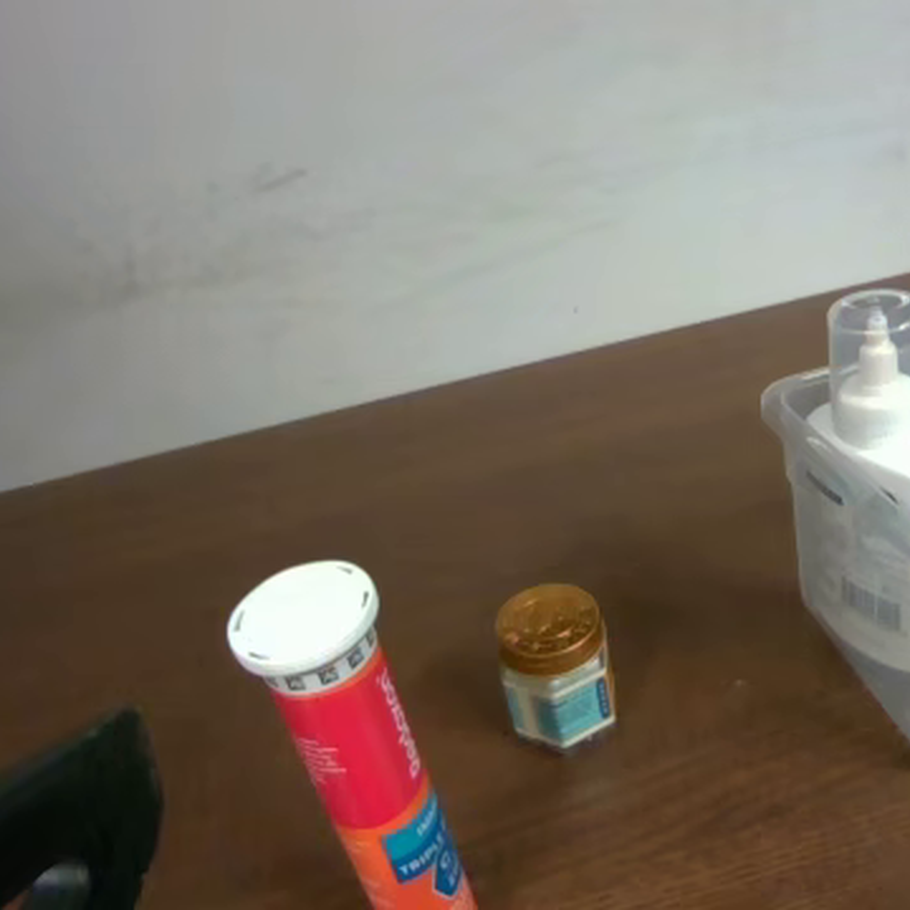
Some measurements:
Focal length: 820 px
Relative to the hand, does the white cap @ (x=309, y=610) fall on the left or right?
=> left
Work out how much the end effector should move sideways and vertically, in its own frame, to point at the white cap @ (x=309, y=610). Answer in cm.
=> left: 5.4 cm, down: 3.6 cm
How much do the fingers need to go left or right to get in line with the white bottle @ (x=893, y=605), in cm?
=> right: 10.9 cm
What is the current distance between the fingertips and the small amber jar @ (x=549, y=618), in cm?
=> 20.1 cm
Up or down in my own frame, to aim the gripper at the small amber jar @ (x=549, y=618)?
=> down
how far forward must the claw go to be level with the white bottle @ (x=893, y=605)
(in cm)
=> 14.8 cm
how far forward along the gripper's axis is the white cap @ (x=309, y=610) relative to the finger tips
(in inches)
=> 2.9 in
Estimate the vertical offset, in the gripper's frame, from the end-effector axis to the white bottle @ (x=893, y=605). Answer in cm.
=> down: 8.9 cm
